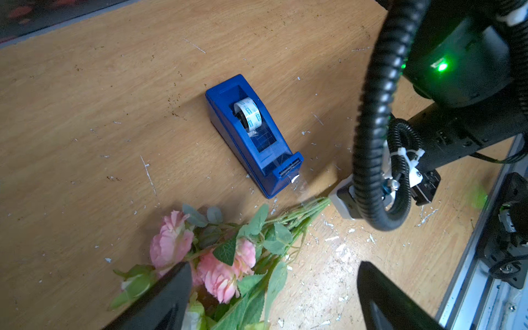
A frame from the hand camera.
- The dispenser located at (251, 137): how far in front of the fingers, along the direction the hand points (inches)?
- Approx. 6.6 in.
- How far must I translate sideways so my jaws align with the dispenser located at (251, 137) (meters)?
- 0.023 m to the left.
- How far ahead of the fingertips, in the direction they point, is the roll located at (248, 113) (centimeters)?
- Approx. 16.7 cm.
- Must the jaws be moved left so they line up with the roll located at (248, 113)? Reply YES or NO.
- YES.
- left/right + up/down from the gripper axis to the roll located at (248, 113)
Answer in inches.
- 1.0 in to the left, 1.6 in up.
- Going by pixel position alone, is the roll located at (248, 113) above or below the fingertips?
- Above.
